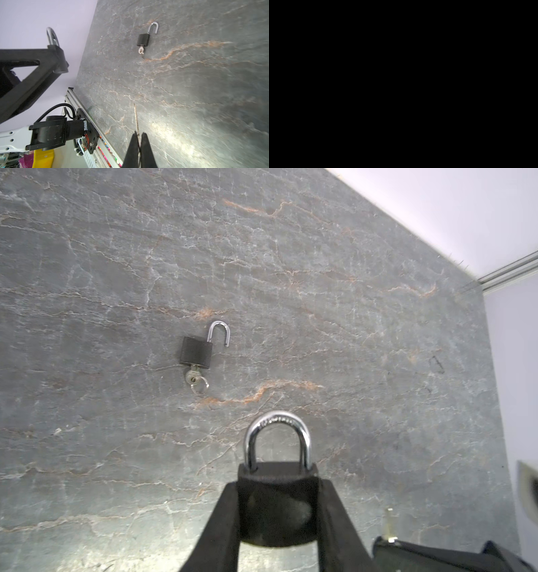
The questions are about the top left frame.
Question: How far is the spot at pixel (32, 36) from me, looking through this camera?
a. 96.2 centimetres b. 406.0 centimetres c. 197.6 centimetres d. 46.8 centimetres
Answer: d

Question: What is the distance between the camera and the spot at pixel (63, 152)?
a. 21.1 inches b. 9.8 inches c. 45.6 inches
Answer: a

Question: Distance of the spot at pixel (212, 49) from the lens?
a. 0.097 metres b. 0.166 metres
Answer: b

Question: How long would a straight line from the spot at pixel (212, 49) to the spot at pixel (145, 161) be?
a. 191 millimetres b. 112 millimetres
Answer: a

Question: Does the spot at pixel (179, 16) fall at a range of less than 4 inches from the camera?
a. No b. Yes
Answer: a

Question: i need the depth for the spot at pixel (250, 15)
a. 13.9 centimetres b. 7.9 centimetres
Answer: a

